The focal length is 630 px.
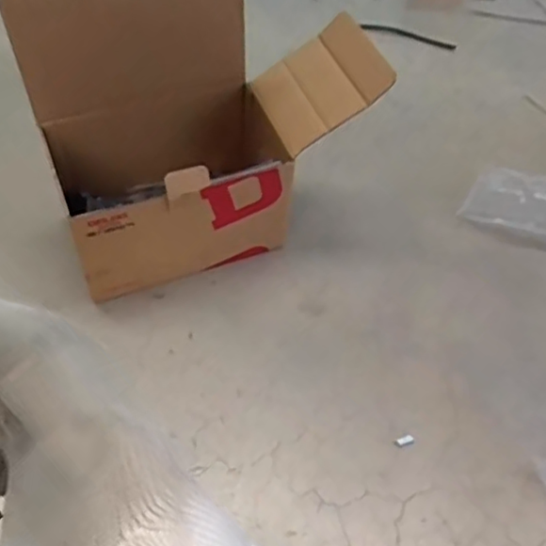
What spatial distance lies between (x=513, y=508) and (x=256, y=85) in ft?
1.982

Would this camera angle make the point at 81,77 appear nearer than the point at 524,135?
Yes

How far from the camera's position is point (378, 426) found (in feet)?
2.427

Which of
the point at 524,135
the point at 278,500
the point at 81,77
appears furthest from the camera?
the point at 524,135

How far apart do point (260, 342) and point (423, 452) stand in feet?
0.773

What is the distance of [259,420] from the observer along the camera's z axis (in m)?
0.734

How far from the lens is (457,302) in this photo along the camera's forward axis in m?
0.833

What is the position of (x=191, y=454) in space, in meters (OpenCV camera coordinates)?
(-0.091, 0.203, 0.695)

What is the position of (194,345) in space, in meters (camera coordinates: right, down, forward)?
(-0.099, 0.092, 0.783)

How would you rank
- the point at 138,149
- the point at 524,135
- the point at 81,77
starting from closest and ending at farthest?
the point at 81,77
the point at 138,149
the point at 524,135

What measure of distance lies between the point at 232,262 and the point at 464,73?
0.616 meters

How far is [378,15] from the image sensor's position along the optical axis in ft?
4.513

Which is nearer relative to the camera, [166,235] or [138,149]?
[166,235]

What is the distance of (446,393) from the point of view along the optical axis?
76.7 cm

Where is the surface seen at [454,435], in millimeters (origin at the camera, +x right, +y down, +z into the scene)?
(214, 192, 736)

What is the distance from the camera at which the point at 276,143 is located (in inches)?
31.49

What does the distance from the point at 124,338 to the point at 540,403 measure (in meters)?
0.526

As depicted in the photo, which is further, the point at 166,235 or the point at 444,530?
the point at 166,235

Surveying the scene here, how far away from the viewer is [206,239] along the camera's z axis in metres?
0.809

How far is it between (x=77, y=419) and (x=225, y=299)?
0.653m

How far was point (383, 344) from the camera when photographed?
2.623ft

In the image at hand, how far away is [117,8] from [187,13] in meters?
0.084

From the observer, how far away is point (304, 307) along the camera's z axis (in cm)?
83.0
